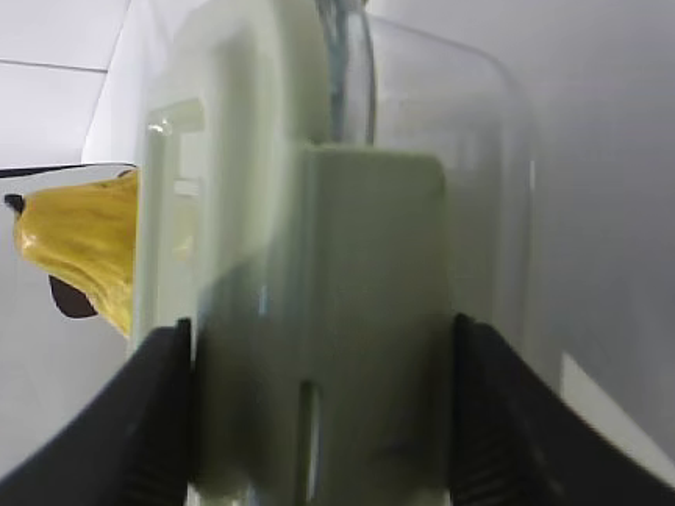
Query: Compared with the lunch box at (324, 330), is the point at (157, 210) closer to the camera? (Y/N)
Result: N
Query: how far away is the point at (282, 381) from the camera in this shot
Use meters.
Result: approx. 0.096 m
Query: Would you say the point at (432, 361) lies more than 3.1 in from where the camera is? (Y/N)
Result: Y
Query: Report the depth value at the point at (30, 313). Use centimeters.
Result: approx. 40.7 cm
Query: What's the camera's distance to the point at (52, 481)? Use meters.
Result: approx. 0.076 m
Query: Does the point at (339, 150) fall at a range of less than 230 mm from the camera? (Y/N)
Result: Y
